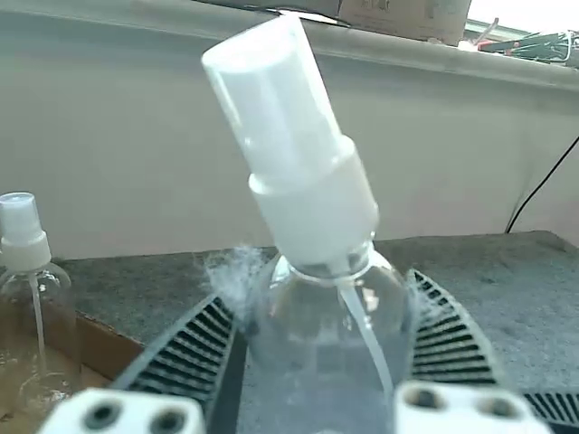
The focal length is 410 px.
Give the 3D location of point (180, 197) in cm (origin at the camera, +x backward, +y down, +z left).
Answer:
(-45.6, -2.1, 12.1)

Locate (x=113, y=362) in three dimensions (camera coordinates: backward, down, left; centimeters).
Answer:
(-28.6, 10.2, 12.2)

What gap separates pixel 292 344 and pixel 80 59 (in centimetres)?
37.7

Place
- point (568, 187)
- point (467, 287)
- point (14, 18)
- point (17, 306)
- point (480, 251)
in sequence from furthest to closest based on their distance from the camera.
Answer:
point (568, 187) → point (480, 251) → point (467, 287) → point (14, 18) → point (17, 306)

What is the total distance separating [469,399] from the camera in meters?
0.07

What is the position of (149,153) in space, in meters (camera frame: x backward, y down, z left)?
(-0.429, -0.066, 0.146)

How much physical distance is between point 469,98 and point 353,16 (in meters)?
0.20

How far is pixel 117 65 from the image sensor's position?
38.9 centimetres

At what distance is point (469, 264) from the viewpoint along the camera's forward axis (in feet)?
1.70

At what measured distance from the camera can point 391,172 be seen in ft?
1.80

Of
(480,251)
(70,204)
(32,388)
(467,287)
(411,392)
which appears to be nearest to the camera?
(411,392)

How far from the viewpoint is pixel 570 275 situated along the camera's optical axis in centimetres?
51.7

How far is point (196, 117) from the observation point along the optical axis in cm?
43.3

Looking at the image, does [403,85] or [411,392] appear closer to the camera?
[411,392]

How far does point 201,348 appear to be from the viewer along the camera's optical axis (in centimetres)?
9.7

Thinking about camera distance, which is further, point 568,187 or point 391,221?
point 568,187

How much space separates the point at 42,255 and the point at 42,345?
0.195 feet

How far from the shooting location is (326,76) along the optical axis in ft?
1.53

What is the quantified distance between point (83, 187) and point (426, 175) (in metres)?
0.43

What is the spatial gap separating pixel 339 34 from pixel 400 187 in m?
0.22

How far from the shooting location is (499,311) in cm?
42.1

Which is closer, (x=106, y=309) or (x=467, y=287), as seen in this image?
(x=106, y=309)

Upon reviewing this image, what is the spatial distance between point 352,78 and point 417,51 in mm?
84
